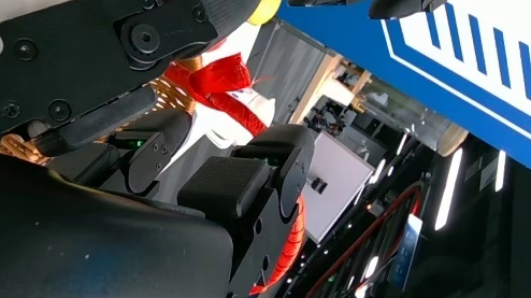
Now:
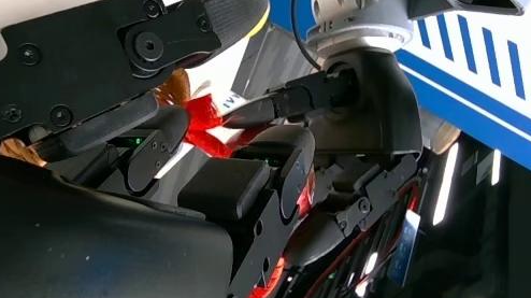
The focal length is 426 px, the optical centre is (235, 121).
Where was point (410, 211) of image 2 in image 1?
[412, 215]
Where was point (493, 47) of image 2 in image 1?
[504, 49]
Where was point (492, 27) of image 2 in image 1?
[504, 27]
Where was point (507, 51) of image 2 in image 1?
[519, 52]
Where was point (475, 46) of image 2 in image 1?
[486, 47]
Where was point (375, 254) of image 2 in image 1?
[376, 258]
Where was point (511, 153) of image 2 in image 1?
[519, 156]
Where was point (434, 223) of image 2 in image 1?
[436, 228]
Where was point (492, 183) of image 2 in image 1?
[496, 189]
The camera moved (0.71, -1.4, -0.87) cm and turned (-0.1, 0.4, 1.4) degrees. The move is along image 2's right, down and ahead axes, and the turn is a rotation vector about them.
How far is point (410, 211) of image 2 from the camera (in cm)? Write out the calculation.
In image 1: (412, 215)
Lens distortion: small
Corrected for the turn = (412, 215) rotated by (0.1, -0.4, -1.4) degrees = (411, 210)
Parallax in x = 411 - 410 = 1 px, too small to triangulate
Estimated depth ~ 513.5 cm
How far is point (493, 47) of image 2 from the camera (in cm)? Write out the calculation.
In image 1: (504, 49)
Lens distortion: small
Corrected for the turn = (504, 49) rotated by (0.1, -0.4, -1.4) degrees = (498, 42)
Parallax in x = 498 - 493 = 5 px, too small to triangulate
Estimated depth ~ 105.9 cm
